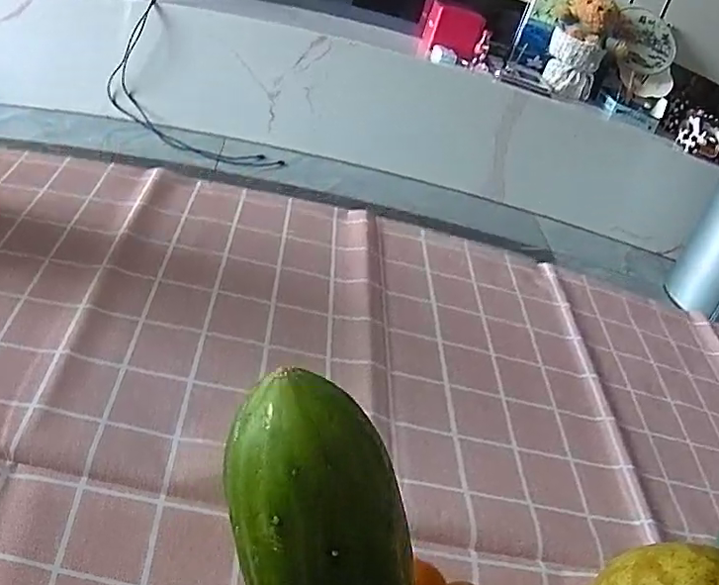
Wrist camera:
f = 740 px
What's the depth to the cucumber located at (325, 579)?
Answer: 0.11 m
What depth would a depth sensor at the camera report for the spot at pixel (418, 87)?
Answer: 1.68 m
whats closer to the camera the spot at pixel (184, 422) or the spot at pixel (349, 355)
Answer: The spot at pixel (184, 422)
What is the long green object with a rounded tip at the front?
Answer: It is a cucumber.
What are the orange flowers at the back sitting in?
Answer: A white pot
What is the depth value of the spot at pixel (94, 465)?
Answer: 0.32 m
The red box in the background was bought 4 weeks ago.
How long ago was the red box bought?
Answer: 4 weeks ago
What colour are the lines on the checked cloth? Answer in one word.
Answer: White
